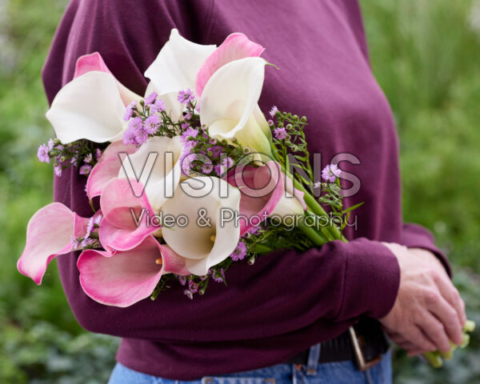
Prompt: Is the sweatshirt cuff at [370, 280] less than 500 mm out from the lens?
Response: No.

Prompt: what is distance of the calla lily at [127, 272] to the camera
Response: 82.0 cm.

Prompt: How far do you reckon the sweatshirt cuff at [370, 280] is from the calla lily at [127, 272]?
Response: 29.0 cm.

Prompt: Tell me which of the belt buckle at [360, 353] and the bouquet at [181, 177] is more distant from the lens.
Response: The belt buckle.

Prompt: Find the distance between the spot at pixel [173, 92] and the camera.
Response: 81.0 cm.

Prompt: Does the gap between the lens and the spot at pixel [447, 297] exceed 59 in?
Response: No.

